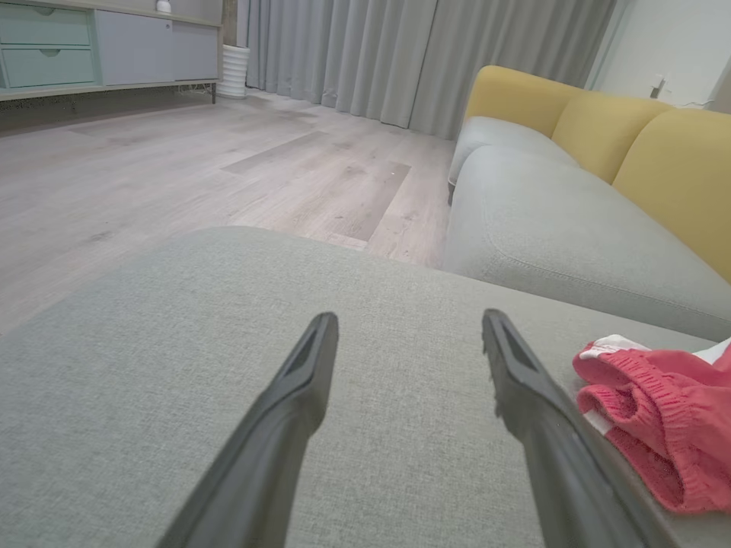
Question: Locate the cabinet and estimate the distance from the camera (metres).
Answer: (57, 46), 1.7 meters

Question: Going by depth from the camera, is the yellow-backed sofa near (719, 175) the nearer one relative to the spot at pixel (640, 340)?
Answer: No.

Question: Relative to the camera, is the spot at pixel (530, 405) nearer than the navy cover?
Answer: Navy cover not found.

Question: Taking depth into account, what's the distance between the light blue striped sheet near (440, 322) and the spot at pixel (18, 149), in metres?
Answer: Not in the image.

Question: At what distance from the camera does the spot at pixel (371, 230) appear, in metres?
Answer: 1.4 meters.

